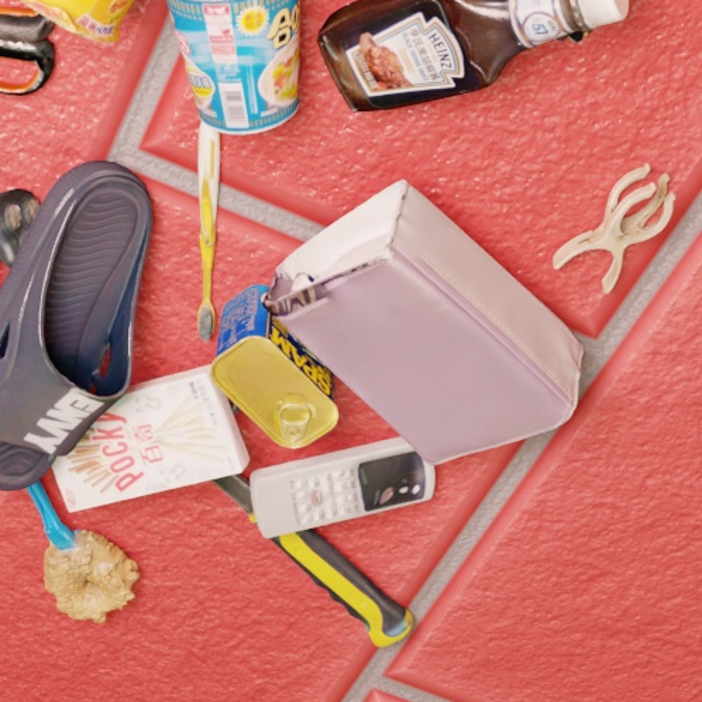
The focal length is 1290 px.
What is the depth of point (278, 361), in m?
0.950
